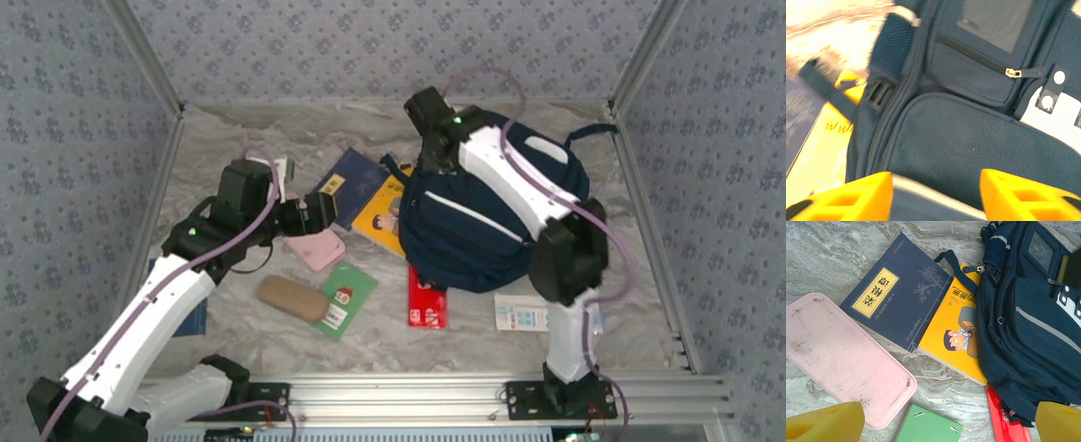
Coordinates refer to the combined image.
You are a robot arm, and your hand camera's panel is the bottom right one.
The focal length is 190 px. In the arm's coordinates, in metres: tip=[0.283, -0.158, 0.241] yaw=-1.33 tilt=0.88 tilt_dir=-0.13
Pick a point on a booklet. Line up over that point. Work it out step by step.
Booklet: pixel (926, 436)
Going straight down, the gripper lands at: (891, 411)
Offset right in the image ≈ 0.055 m
Offset up in the image ≈ -0.033 m
Image right, in the arm's axes = (cos(yaw), sin(yaw)) = (cos(-1.33), sin(-1.33)) = (0.238, -0.971)
Image up, in the arm's axes = (-sin(yaw), cos(yaw)) = (0.971, 0.238)
Move = offset right · image right + offset up · image up = 0.055 · (0.238, -0.971) + (-0.033) · (0.971, 0.238) = (-0.019, -0.061) m
New position = tip + move = (0.283, -0.158) + (-0.019, -0.061) = (0.264, -0.219) m
Distance to move = √((-0.019)² + (-0.061)²) = 0.064 m
Lined up before moving (within 0.02 m)? 0.064 ≥ 0.02, so no
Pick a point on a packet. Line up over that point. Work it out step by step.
Packet: pixel (1008, 433)
Going straight down, the gripper lands at: (891, 411)
Offset right in the image ≈ 0.212 m
Offset up in the image ≈ -0.038 m
Image right, in the arm's axes = (cos(yaw), sin(yaw)) = (cos(-1.33), sin(-1.33)) = (0.238, -0.971)
Image up, in the arm's axes = (-sin(yaw), cos(yaw)) = (0.971, 0.238)
Move = offset right · image right + offset up · image up = 0.212 · (0.238, -0.971) + (-0.038) · (0.971, 0.238) = (0.014, -0.215) m
New position = tip + move = (0.283, -0.158) + (0.014, -0.215) = (0.297, -0.373) m
Distance to move = √(0.014² + (-0.215)²) = 0.215 m
Lined up before moving (within 0.02 m)? 0.215 ≥ 0.02, so no
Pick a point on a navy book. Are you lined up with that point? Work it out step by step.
Navy book: pixel (897, 295)
Going straight down, the gripper lands at: (891, 411)
Offset right in the image ≈ -0.007 m (as if seen from straight overhead; perspective puts the point's pixel right of the landing spot)
Offset up in the image ≈ 0.190 m
Image right, in the arm's axes = (cos(yaw), sin(yaw)) = (cos(-1.33), sin(-1.33)) = (0.238, -0.971)
Image up, in the arm's axes = (-sin(yaw), cos(yaw)) = (0.971, 0.238)
Move = offset right · image right + offset up · image up = -0.007 · (0.238, -0.971) + 0.190 · (0.971, 0.238) = (0.183, 0.052) m
New position = tip + move = (0.283, -0.158) + (0.183, 0.052) = (0.466, -0.106) m
Distance to move = √(0.183² + 0.052²) = 0.190 m
Lined up (within 0.02 m)? 0.190 ≥ 0.02, so no
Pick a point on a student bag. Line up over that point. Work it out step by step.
Student bag: pixel (1033, 329)
Going straight down, the gripper lands at: (891, 411)
Offset right in the image ≈ 0.236 m
Offset up in the image ≈ 0.143 m
Image right, in the arm's axes = (cos(yaw), sin(yaw)) = (cos(-1.33), sin(-1.33)) = (0.238, -0.971)
Image up, in the arm's axes = (-sin(yaw), cos(yaw)) = (0.971, 0.238)
Move = offset right · image right + offset up · image up = 0.236 · (0.238, -0.971) + 0.143 · (0.971, 0.238) = (0.195, -0.195) m
New position = tip + move = (0.283, -0.158) + (0.195, -0.195) = (0.478, -0.353) m
Distance to move = √(0.195² + (-0.195)²) = 0.276 m
Lined up before moving (within 0.02 m)? 0.276 ≥ 0.02, so no
